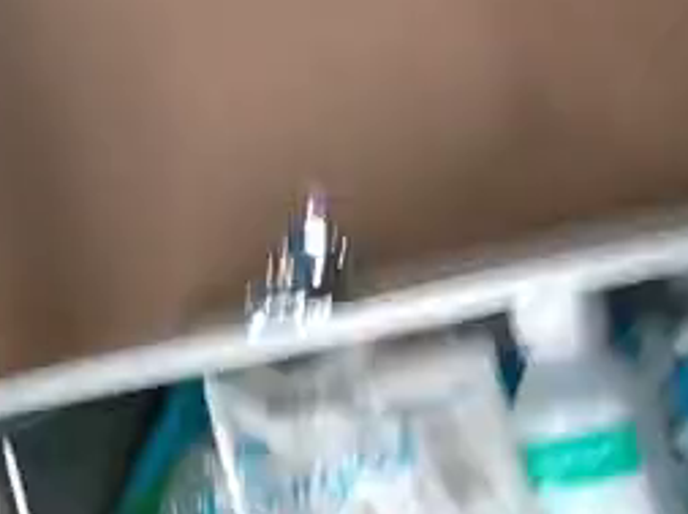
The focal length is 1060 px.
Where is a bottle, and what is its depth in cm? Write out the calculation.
Pixel: (591, 441)
Opposite edges: (532, 480), (666, 436)
Size in pixels = sqrt((666 - 532)**2 + (480 - 436)**2) = 141 px
Real size ~ 4.0 cm
Distance = focal length * real size / size in pixels = 1060 * 4.0 / 141 = 30.1 cm
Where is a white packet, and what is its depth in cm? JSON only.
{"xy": [373, 471], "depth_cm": 31.0}
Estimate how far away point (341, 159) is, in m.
0.39
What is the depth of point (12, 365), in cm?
46.9
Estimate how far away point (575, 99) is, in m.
0.35
